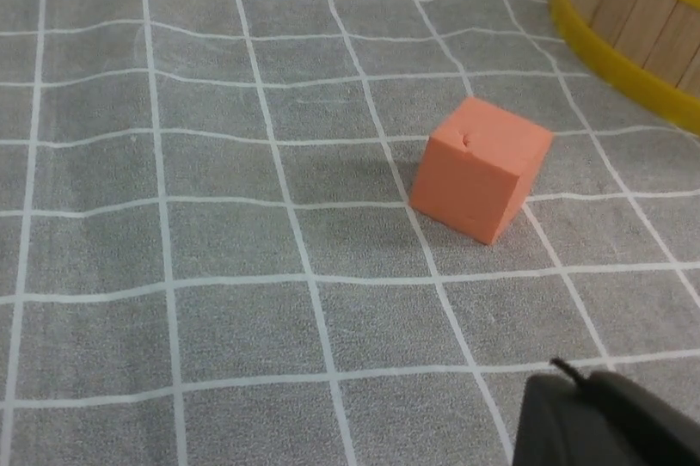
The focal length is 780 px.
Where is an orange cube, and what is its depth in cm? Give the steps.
Pixel: (488, 147)
Edges: (450, 227), (504, 110)
Apparent size = √((504 − 450)² + (227 − 110)²) = 129 px
True size ≈ 4.9 cm
Depth = focal length × true size / apparent size = 780 × 4.9 / 129 = 29.6 cm
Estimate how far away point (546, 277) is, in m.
0.285
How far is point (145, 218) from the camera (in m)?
0.281
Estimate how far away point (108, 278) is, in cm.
26.3
